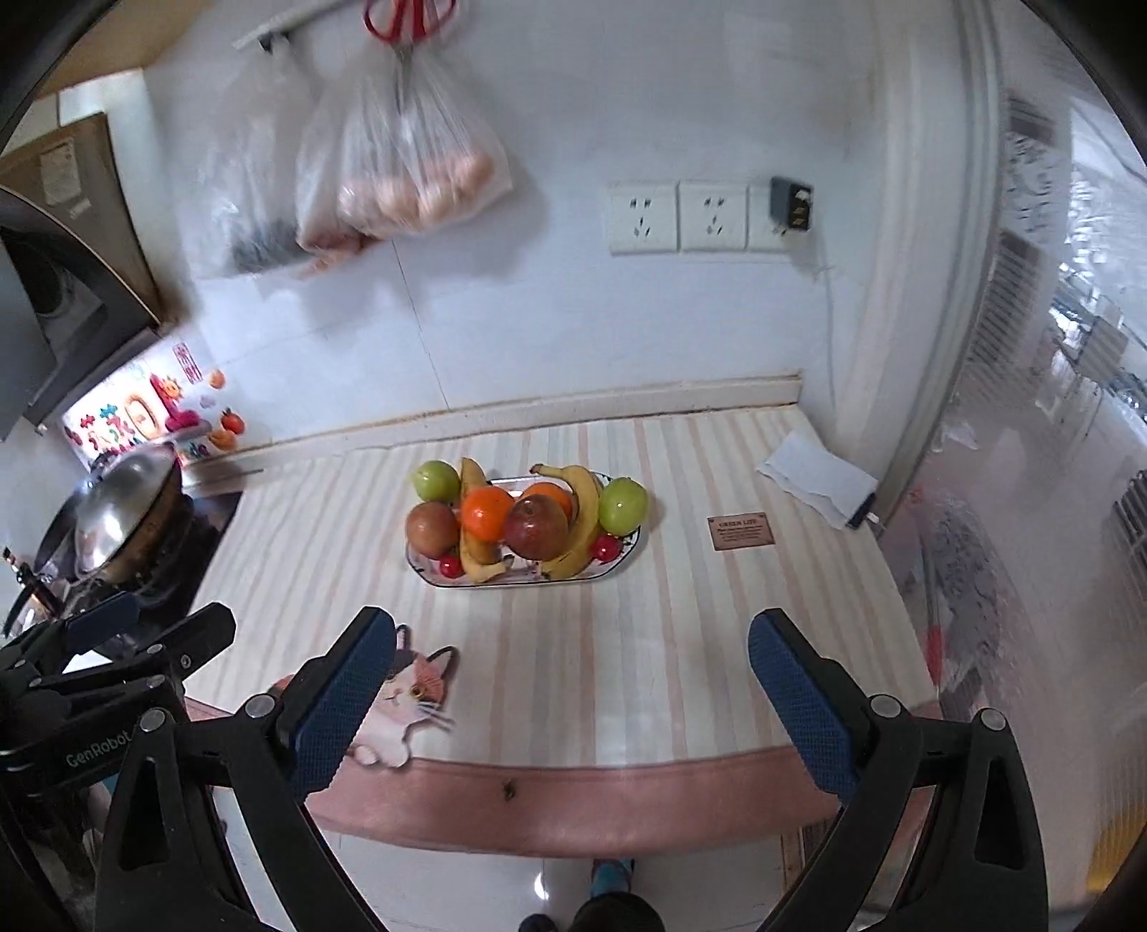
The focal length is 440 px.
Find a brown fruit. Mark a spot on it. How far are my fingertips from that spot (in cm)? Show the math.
Where the fingertips would meet: at (573, 609), depth ~ 12.9 cm
Brown fruit: at (431, 525), depth ~ 47.4 cm
Ahead = object depth - fingertip depth = 47.4 - 12.9 = 34.5 cm
Right of the fingertips ~ -15.4 cm
Down from the fingertips ~ 0.7 cm
Straight-line distance = sqrt(ahead**2 + right**2 + down**2) = sqrt(34.5**2 + (-15.4)**2 + 0.7**2) = 37.8 cm
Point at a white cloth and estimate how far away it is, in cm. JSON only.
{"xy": [802, 467], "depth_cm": 52.6}
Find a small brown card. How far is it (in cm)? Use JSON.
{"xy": [735, 532], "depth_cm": 49.5}
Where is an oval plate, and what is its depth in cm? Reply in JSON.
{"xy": [523, 574], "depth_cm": 47.9}
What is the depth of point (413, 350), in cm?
59.4
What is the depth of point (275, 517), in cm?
62.1
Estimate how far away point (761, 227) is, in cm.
45.5
